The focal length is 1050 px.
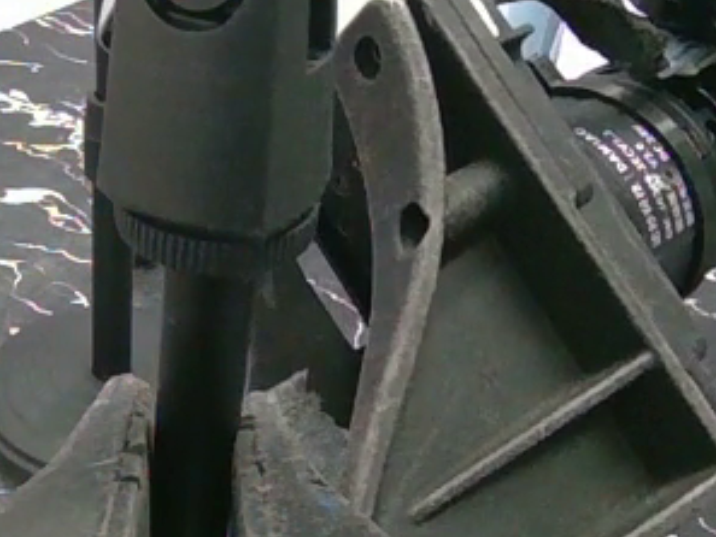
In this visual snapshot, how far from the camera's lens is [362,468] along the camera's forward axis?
0.526 ft

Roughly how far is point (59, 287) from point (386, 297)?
0.362 meters

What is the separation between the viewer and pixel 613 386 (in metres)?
0.179

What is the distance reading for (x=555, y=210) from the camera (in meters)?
0.180

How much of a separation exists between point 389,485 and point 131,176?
84mm

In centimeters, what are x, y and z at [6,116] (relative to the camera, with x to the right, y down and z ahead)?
(-22.2, -9.6, 63.4)

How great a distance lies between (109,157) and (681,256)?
15.7 cm

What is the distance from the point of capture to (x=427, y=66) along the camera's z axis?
6.99 inches

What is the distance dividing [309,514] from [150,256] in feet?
0.094

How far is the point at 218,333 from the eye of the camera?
0.349ft

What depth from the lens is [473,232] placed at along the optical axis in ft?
0.597

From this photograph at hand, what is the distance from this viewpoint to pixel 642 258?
0.192m

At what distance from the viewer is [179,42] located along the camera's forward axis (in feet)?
0.291

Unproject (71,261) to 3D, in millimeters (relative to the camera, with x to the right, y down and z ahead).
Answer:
(-148, -4, 521)

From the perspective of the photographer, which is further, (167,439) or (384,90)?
(384,90)

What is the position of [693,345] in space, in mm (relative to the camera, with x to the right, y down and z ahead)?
(56, 13, 188)

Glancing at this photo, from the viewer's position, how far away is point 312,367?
8.70 inches

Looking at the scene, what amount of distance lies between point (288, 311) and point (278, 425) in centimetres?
10.1

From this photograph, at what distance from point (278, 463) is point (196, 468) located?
0.039 ft
